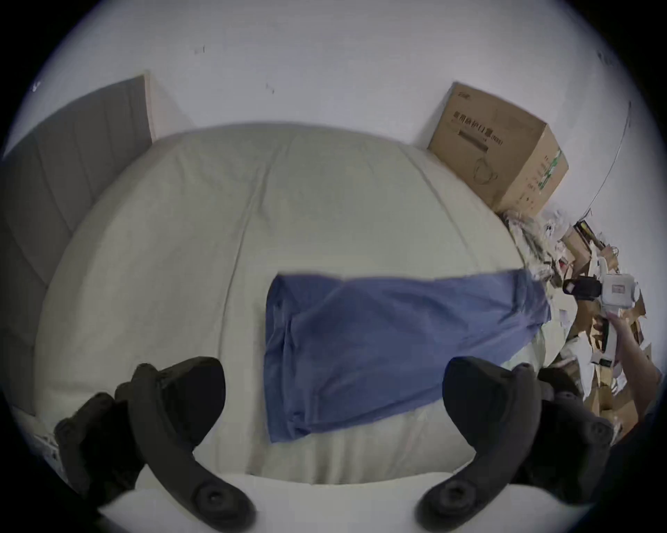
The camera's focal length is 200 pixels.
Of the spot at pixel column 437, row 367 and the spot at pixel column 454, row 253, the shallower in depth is the spot at pixel column 437, row 367.
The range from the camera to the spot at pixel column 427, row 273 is 0.316 m.
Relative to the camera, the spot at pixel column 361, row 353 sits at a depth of 0.209 m.
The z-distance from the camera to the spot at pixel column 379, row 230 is 0.355 m.
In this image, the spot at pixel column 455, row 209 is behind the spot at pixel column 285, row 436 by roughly 0.379 m.
